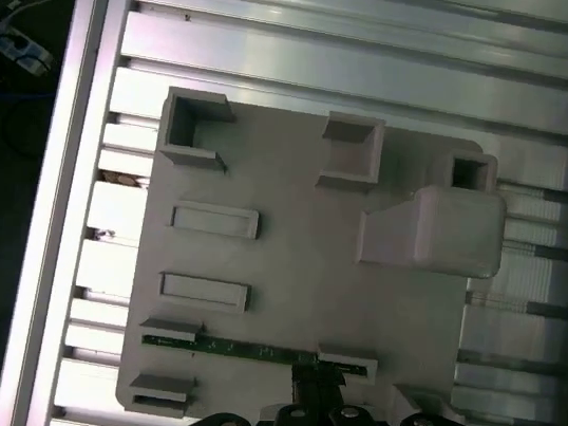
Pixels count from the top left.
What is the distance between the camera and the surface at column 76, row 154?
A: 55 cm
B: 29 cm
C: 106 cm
B
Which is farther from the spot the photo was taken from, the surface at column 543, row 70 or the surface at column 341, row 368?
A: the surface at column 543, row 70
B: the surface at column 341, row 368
A
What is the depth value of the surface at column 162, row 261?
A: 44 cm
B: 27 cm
B
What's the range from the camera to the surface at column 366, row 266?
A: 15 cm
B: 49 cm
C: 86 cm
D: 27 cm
D
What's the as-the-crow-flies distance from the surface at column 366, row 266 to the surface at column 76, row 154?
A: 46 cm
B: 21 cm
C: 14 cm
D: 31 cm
B
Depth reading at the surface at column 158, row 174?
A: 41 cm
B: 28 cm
B
